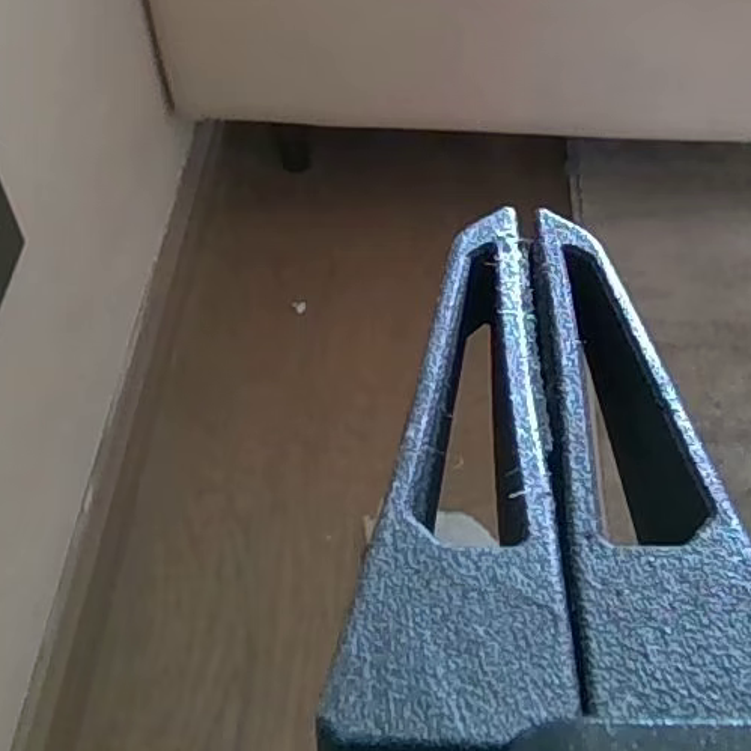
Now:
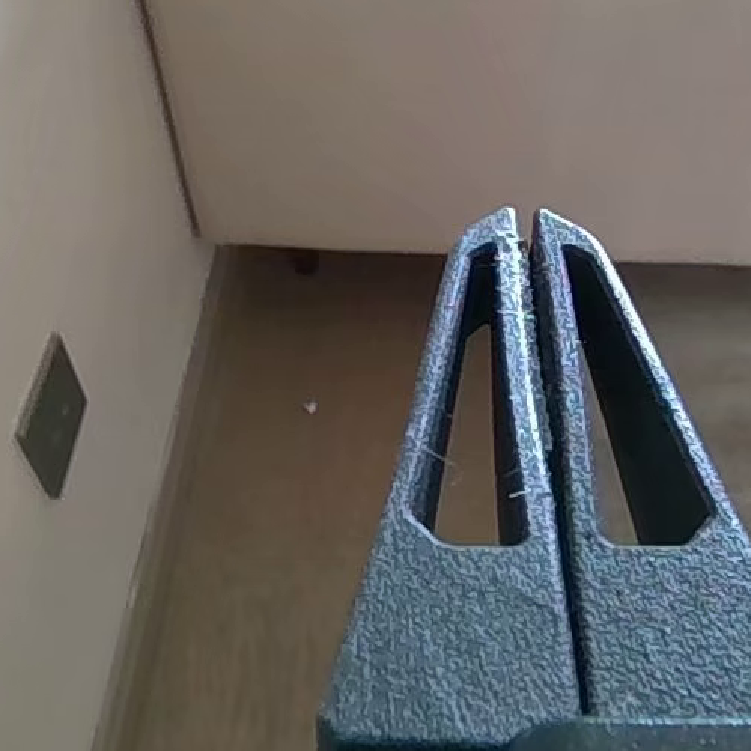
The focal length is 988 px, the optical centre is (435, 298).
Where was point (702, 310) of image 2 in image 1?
[738, 207]
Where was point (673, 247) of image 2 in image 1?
[711, 126]
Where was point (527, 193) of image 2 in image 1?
[546, 48]
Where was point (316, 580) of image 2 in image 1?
[305, 491]
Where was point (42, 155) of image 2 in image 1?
out of view
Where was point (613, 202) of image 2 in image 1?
[644, 60]
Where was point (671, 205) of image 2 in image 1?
[711, 63]
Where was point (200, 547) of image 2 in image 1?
[173, 454]
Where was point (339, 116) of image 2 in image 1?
out of view
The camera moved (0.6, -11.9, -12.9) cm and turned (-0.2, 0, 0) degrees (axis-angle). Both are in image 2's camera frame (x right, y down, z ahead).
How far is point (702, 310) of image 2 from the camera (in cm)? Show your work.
Match in image 1: (738, 207)
Lens distortion: small
With the camera's turn undone = (738, 207) rotated by (0.2, 0, 0) degrees = (738, 204)
Parallax in y = 204 - 310 = -106 px
Pixels from centre = 204 - 298 = -94 px
Depth = (focal length * move down - pixels from centre * move ahead) / parallax = (988 * (-11.9) - (-94) * (-12.9)) / (-106) = (-11757.2 - 1212.6) / (-106) = -12969.8 / (-106) = 122.4 cm
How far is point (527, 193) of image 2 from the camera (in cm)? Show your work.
Match in image 1: (546, 48)
Lens distortion: small
With the camera's turn undone = (546, 48) rotated by (0.2, 0, 0) degrees = (546, 44)
Parallax in y = 44 - 193 = -149 px
Pixels from centre = 44 - 298 = -254 px
Depth = (focal length * move down - pixels from centre * move ahead) / parallax = (988 * (-11.9) - (-254) * (-12.9)) / (-149) = (-11757.2 - 3276.6) / (-149) = -15033.8 / (-149) = 100.9 cm
